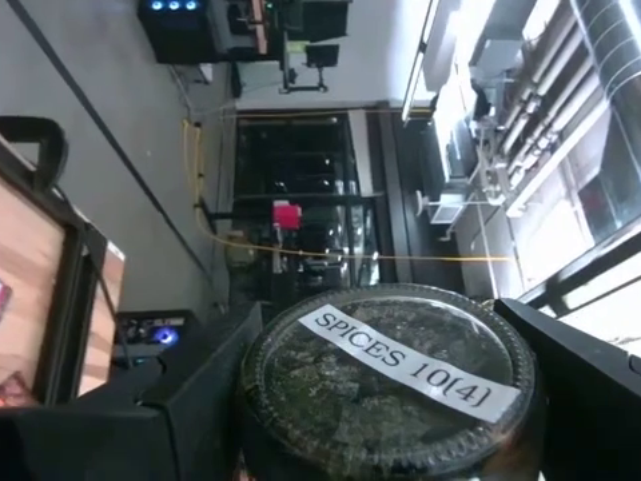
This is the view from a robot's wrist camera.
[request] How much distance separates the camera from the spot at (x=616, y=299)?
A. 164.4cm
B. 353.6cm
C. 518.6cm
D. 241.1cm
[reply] A. 164.4cm
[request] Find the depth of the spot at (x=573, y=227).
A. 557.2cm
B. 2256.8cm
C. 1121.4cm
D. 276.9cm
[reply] D. 276.9cm
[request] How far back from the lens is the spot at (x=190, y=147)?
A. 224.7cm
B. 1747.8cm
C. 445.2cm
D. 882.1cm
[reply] C. 445.2cm
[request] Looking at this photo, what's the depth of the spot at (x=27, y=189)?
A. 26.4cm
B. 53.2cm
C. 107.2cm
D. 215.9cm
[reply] B. 53.2cm
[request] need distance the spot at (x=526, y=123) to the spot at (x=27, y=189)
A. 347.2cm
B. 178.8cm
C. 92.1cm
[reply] A. 347.2cm
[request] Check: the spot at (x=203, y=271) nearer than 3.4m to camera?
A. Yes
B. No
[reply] B. No
